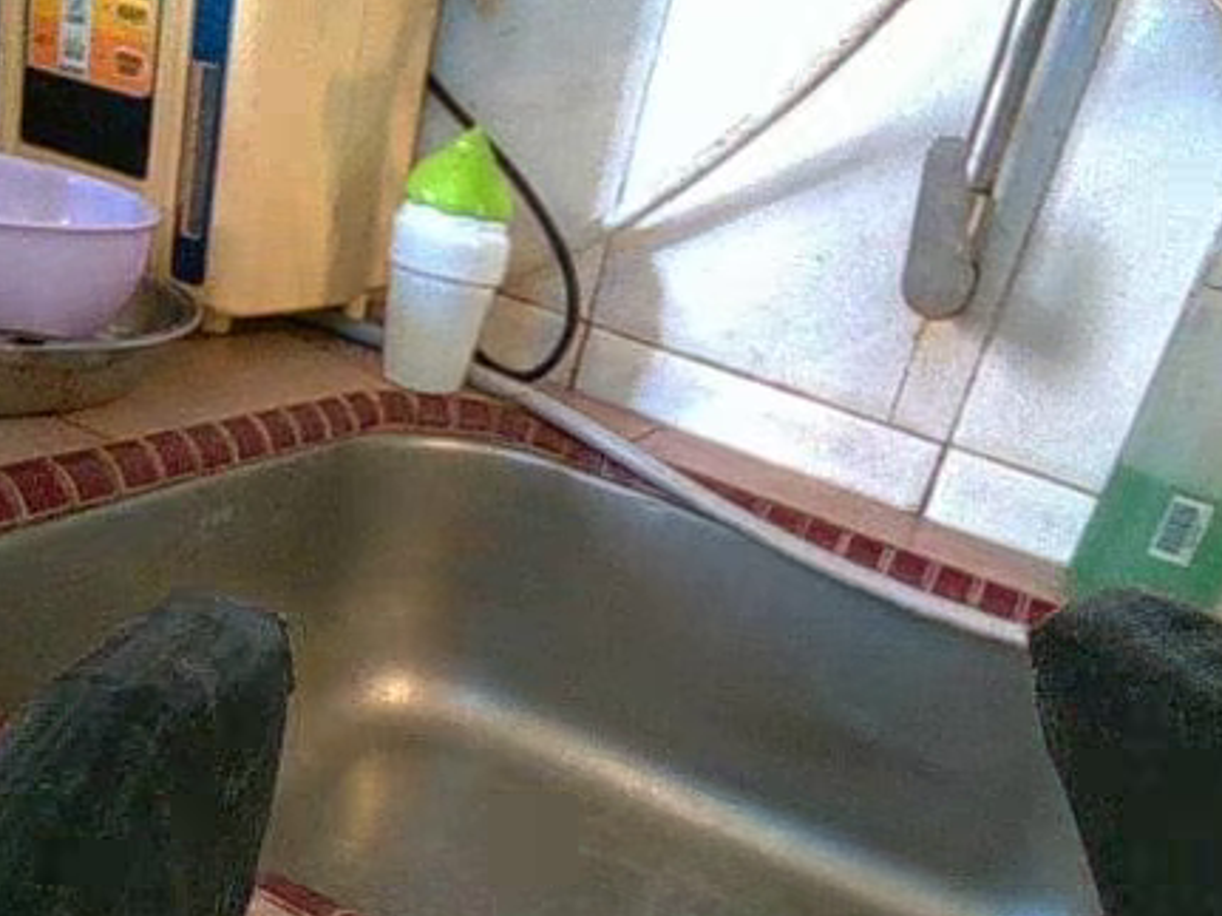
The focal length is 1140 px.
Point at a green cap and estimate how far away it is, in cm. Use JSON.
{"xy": [460, 182], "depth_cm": 48.4}
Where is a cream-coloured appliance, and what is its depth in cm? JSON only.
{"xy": [202, 43], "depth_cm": 44.1}
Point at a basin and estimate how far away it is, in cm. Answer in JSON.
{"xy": [681, 786], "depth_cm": 51.2}
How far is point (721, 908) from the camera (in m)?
0.48
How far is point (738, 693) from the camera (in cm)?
49.3
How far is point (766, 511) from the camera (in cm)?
49.7
